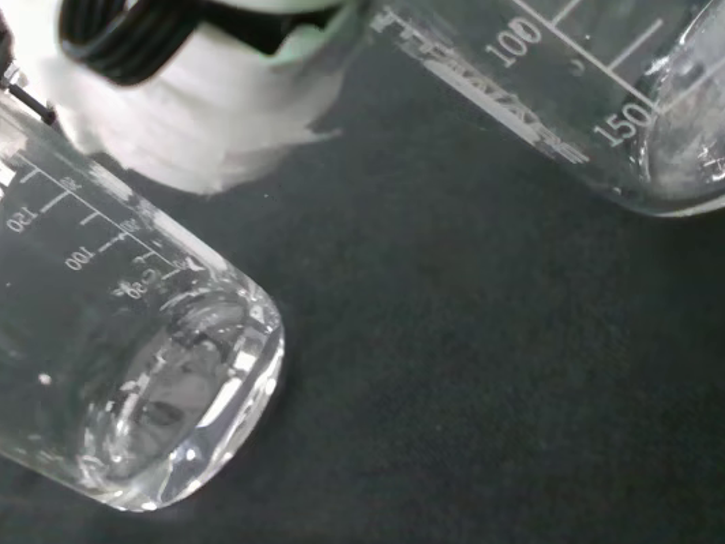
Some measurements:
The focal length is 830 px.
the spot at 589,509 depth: 123 millimetres
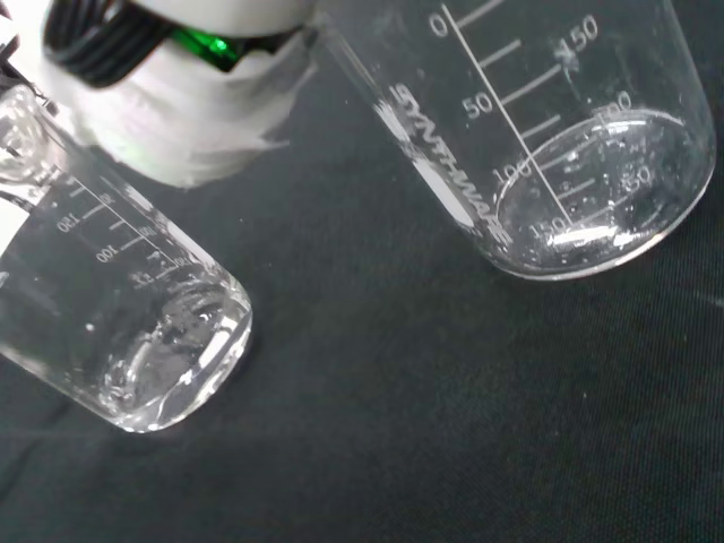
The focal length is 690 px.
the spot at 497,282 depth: 184 millimetres
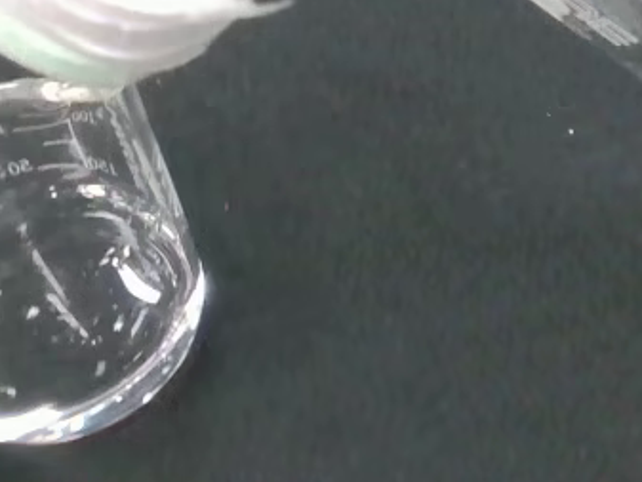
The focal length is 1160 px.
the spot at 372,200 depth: 272 millimetres
